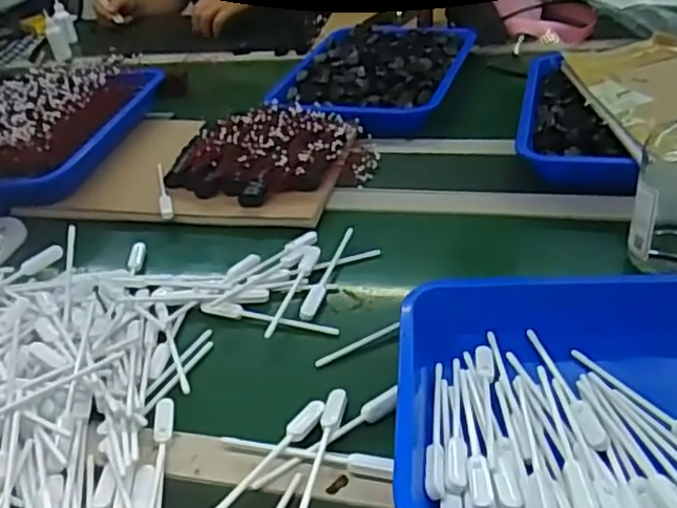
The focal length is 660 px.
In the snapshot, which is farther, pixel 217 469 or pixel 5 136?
pixel 5 136

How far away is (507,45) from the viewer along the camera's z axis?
1162 mm

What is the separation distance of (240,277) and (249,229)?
0.110 metres

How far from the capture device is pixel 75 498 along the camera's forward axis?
1.555ft

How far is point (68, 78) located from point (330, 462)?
0.806 metres

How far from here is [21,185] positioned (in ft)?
2.698

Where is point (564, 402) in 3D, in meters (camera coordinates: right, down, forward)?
(0.169, 0.111, 0.495)

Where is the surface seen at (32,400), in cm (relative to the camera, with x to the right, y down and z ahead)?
(-23.8, 11.4, 51.5)

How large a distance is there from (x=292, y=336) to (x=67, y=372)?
0.658 ft

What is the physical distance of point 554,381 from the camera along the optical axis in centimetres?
51.5

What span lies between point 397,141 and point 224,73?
483 millimetres

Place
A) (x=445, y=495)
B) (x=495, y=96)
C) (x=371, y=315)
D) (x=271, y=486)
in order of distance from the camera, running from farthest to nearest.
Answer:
(x=495, y=96) > (x=371, y=315) > (x=271, y=486) > (x=445, y=495)

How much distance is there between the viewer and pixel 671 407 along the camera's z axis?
0.515m

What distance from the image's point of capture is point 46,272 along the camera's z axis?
71.0cm

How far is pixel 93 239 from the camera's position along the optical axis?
0.797 m

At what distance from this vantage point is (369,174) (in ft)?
2.772

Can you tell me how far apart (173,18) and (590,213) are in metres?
1.386

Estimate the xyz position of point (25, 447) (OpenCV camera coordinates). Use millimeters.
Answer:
(-234, 145, 494)

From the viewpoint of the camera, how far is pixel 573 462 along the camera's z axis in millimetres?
444

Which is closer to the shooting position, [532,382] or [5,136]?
[532,382]

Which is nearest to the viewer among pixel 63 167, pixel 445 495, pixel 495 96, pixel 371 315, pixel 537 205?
pixel 445 495

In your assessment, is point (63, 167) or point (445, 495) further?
point (63, 167)

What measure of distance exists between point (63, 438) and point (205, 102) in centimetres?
74.9
